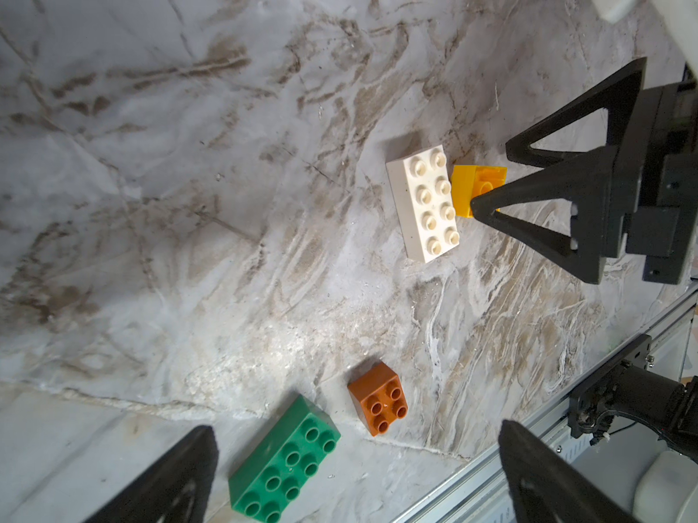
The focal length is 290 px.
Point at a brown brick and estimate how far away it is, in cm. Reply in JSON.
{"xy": [376, 397], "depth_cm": 19.8}
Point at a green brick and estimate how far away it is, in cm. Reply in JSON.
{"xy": [282, 463], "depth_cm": 17.4}
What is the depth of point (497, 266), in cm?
26.0
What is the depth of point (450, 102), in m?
0.205
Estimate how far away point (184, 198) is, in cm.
14.2
